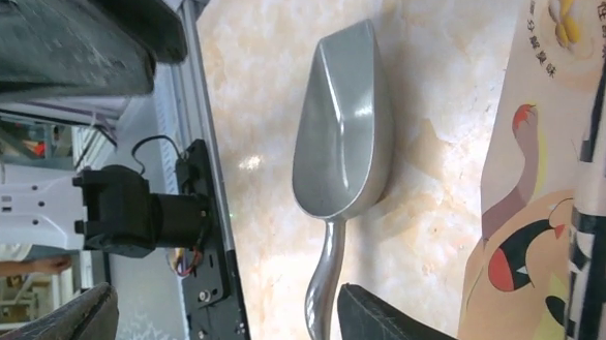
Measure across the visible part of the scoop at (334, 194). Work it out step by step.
Physical span ≈ 22.0 cm
Opposite edges: (309, 332), (368, 20)
Span in the image = √((368 - 309)² + (332 - 20)²) = 318 px
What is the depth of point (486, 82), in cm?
26.4
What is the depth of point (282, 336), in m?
0.42
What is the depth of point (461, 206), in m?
0.28
